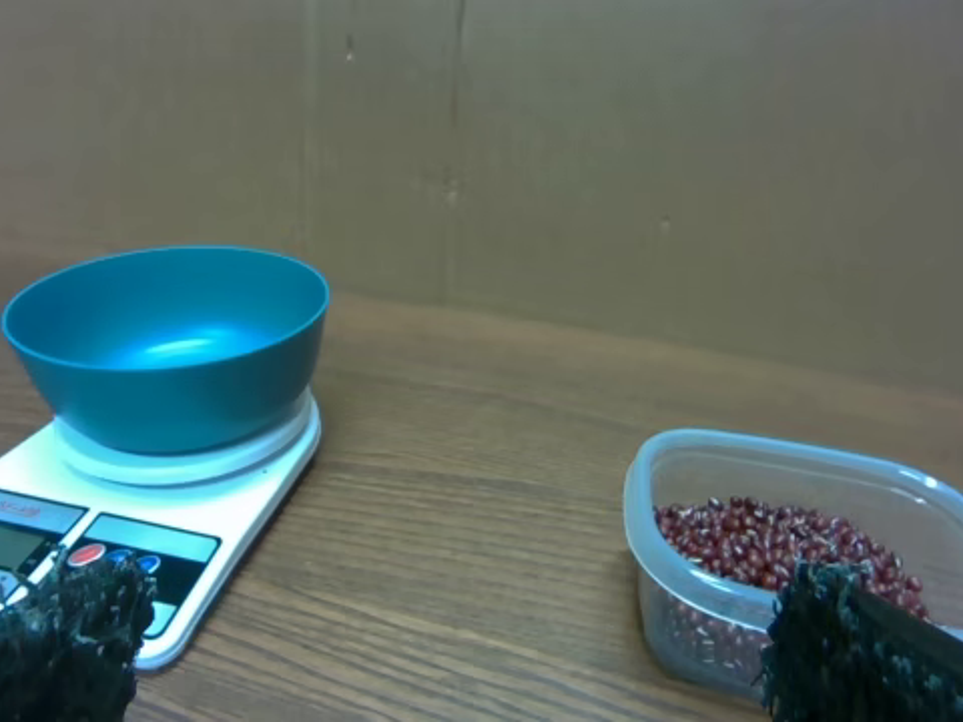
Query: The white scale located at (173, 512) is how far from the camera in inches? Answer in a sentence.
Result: I'd estimate 12.8 inches.
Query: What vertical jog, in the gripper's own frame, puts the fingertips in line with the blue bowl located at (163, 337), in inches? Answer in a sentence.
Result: The gripper should go 3.7 inches down.
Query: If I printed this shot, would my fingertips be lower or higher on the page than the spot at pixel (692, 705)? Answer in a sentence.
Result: In the shot, the fingertips appear higher than the spot at pixel (692, 705).
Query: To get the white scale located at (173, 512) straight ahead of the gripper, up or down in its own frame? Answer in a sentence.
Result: The gripper should go down.
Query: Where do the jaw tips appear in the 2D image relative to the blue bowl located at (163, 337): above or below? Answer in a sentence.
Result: In the 2D image, the jaw tips are below the blue bowl located at (163, 337).
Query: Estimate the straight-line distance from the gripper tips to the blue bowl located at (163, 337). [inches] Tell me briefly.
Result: Around 15.4 inches, I'd say.
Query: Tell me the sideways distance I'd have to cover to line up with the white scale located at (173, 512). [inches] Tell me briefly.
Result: Probably 5.9 inches to the left.
